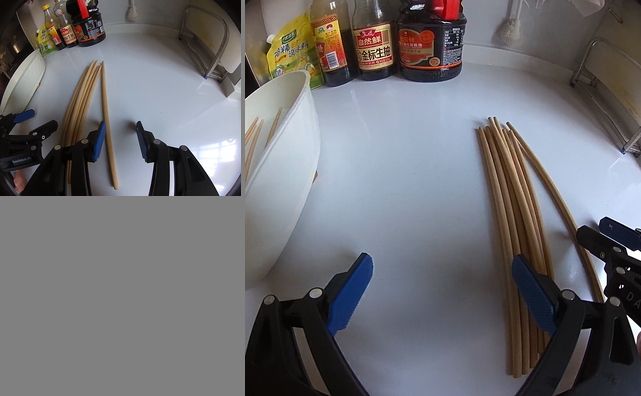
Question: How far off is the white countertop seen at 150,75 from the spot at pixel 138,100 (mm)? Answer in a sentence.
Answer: The distance of the spot at pixel 138,100 from the white countertop seen at 150,75 is about 62 millimetres.

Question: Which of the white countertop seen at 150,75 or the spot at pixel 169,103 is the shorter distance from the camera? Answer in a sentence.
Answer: Of the white countertop seen at 150,75 and the spot at pixel 169,103, nearest the camera position is the spot at pixel 169,103.

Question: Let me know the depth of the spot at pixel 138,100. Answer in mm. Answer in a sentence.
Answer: The distance between the lens and the spot at pixel 138,100 is 146 millimetres.

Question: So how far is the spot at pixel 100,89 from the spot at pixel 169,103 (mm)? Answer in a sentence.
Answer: Measured point to point, the spot at pixel 100,89 and the spot at pixel 169,103 are 121 millimetres apart.

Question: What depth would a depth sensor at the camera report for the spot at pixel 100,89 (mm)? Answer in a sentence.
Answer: The depth at the spot at pixel 100,89 is 164 millimetres.

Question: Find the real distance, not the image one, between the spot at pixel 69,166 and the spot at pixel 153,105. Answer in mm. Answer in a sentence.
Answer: distance from the spot at pixel 69,166 to the spot at pixel 153,105 is roughly 164 millimetres

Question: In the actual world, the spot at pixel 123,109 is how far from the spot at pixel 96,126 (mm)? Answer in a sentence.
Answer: In the real scene, the spot at pixel 123,109 and the spot at pixel 96,126 are separated by 49 millimetres, point to point.

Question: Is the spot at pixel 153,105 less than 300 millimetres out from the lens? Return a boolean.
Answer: true

